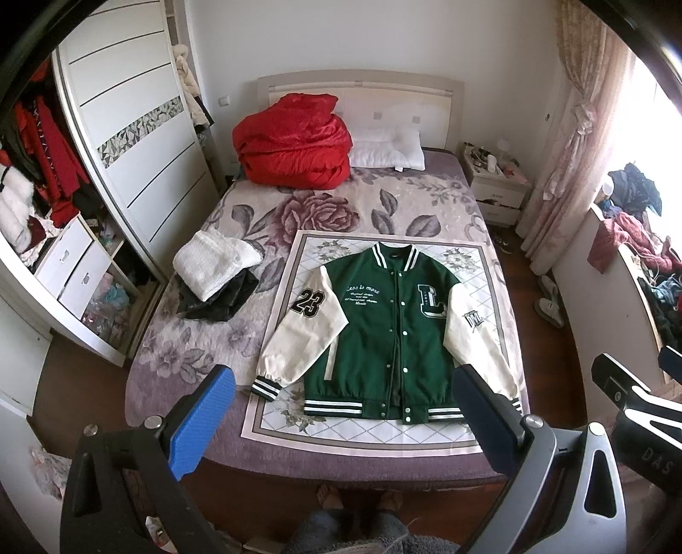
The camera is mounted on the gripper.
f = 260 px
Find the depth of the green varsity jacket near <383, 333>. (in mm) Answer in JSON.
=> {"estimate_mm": 765}
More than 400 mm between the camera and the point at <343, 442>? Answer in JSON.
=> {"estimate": true}
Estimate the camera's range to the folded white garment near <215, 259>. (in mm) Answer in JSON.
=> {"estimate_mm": 854}
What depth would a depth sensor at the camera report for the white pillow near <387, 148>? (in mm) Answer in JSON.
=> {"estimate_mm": 1355}
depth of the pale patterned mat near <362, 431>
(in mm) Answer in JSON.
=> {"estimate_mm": 611}
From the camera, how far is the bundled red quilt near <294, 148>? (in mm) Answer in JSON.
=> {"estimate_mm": 1100}
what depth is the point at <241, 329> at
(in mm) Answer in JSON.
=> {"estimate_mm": 824}
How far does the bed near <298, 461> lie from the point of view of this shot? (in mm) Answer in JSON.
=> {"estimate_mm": 575}
